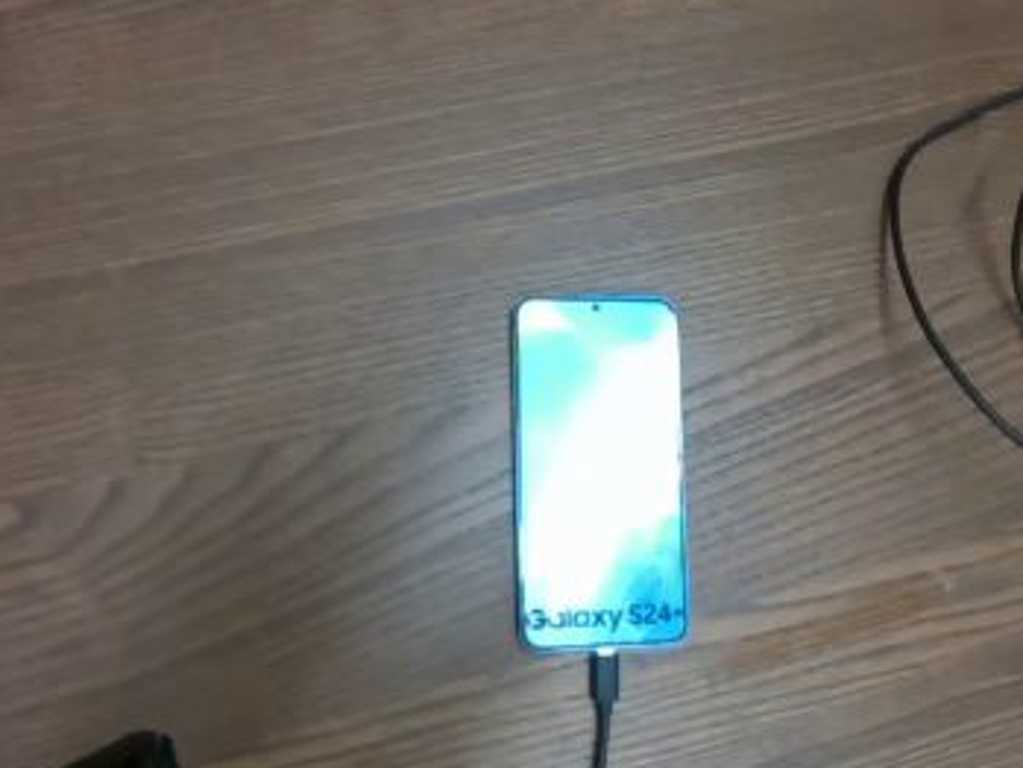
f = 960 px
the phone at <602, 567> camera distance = 42.4 centimetres.
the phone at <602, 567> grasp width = 7.4 centimetres.
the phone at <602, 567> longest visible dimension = 15.7 centimetres.
